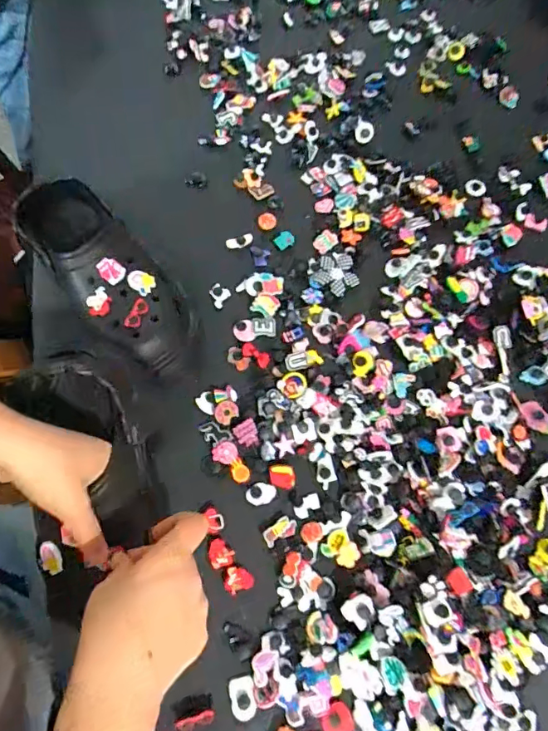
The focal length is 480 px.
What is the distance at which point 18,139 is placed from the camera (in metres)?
1.089

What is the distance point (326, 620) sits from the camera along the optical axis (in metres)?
0.435

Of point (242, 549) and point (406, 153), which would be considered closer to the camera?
point (242, 549)

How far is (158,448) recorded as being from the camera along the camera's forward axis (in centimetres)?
48.6

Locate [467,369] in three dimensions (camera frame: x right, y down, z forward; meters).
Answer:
(0.211, 0.004, 0.523)

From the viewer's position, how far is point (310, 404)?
510mm

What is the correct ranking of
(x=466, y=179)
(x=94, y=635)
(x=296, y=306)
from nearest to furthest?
(x=94, y=635), (x=296, y=306), (x=466, y=179)

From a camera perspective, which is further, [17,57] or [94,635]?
[17,57]

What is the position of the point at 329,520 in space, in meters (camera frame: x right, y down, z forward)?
(0.054, 0.152, 0.470)

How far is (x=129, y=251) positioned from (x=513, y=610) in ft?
1.650

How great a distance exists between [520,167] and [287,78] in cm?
34.3

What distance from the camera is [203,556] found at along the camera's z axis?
453mm

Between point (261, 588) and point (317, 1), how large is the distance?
0.843m

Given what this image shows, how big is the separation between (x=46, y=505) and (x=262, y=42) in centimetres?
70.3

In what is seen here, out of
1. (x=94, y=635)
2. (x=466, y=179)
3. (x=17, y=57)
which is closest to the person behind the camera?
(x=94, y=635)

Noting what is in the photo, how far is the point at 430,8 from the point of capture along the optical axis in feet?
2.462

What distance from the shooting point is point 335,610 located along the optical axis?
0.438m

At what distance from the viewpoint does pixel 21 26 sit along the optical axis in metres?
0.801

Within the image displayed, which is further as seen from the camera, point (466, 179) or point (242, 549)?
point (466, 179)

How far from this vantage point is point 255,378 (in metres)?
0.523

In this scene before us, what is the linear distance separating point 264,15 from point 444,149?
36.6cm

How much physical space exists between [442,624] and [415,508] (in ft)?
0.334

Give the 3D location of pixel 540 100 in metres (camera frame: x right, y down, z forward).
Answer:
(0.381, -0.377, 0.683)
